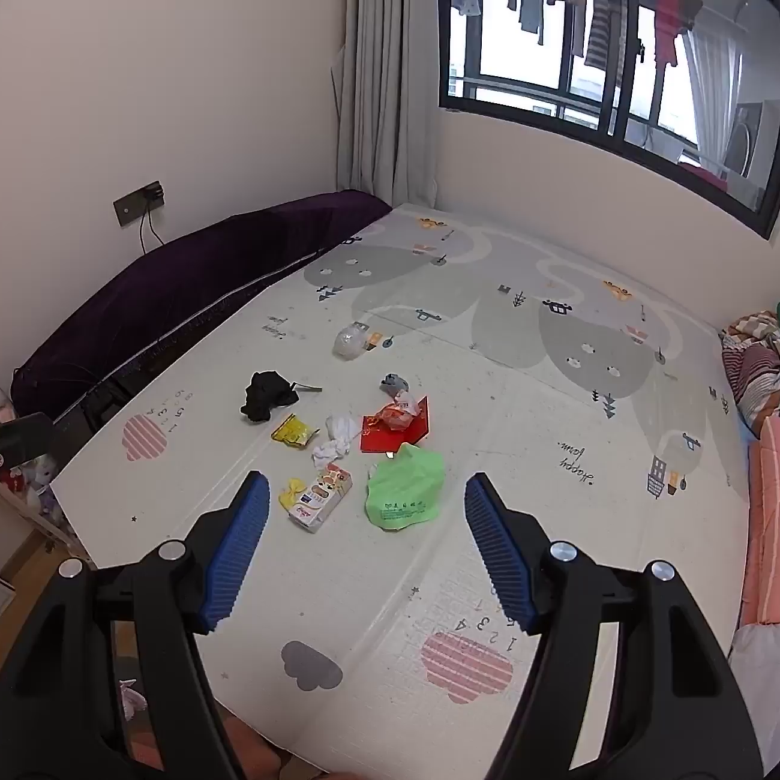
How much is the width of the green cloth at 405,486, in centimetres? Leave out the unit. 12.4
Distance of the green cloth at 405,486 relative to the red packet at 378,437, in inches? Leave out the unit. 5.6
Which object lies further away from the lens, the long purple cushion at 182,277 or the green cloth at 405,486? long purple cushion
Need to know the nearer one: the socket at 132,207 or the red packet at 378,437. red packet
